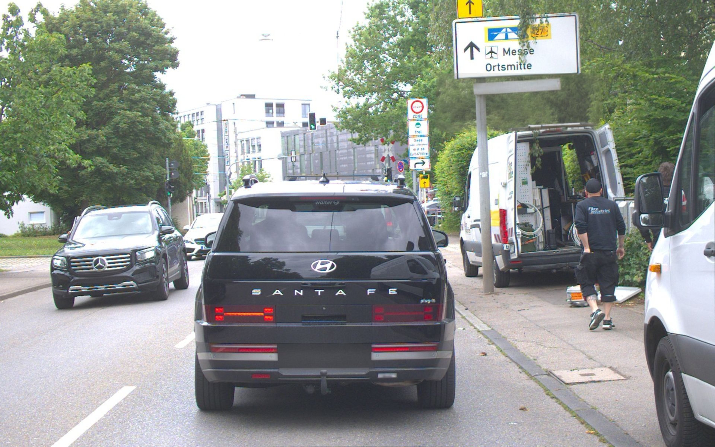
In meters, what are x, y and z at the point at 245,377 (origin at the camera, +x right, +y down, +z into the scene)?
(-0.72, 1.03, 8.35)

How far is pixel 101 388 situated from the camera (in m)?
10.7

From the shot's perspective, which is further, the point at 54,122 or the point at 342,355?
the point at 54,122

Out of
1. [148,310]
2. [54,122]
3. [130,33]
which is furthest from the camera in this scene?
[130,33]

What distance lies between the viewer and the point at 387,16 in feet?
196

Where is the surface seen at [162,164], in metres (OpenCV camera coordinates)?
(-8.68, -2.45, 57.64)

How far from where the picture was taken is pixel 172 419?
9256mm

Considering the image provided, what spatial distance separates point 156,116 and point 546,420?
5369 cm

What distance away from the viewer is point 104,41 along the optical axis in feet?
202

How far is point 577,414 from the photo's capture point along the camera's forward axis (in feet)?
30.4

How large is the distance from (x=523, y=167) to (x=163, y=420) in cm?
1172

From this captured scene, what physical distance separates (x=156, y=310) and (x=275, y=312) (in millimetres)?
11066

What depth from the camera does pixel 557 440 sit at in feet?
27.3

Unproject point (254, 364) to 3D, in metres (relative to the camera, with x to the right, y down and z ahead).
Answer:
(-0.66, 0.95, 8.38)

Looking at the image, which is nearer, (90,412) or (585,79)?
(90,412)

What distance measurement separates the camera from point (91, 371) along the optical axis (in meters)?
11.8

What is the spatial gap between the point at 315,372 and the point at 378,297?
2.10ft

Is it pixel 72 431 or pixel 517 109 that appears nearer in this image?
pixel 72 431

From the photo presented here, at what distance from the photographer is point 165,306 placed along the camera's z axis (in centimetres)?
1993

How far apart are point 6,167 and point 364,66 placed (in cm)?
2961

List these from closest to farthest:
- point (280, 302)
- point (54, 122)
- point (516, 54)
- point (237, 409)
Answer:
point (280, 302), point (237, 409), point (516, 54), point (54, 122)

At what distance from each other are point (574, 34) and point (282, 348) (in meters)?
13.1

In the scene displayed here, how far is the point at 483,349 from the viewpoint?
44.6 ft
